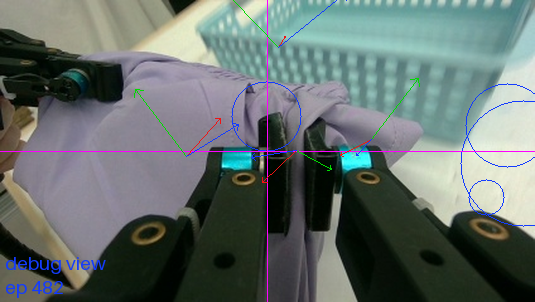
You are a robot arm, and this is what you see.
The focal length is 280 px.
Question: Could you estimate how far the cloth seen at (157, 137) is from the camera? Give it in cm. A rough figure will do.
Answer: 15 cm

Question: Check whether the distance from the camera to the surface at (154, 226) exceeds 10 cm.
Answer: no

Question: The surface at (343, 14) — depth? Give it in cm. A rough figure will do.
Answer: 40 cm

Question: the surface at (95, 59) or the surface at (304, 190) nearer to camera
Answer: the surface at (304, 190)

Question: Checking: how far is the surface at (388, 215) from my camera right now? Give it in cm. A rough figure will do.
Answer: 6 cm

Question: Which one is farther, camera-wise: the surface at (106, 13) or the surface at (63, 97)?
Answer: the surface at (106, 13)

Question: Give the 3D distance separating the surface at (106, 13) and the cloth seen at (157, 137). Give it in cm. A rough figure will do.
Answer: 175 cm

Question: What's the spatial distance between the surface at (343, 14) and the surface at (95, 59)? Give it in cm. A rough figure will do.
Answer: 35 cm

